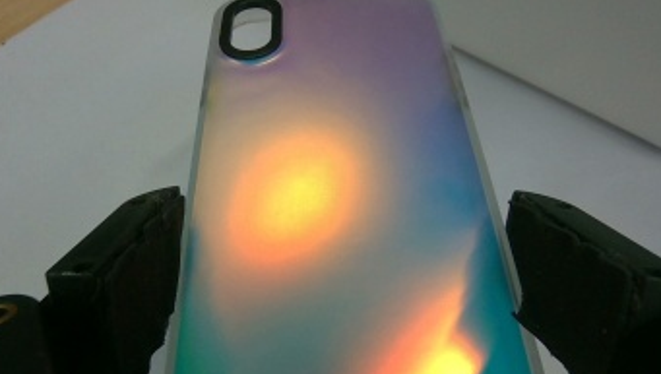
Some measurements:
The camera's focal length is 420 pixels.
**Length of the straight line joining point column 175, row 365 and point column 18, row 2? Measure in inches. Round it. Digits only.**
14

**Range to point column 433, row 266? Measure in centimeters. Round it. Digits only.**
8

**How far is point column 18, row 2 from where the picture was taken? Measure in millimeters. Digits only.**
307

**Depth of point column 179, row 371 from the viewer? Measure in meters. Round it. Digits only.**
0.08

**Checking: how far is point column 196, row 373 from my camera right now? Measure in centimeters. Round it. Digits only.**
8

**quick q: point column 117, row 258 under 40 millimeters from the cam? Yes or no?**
no

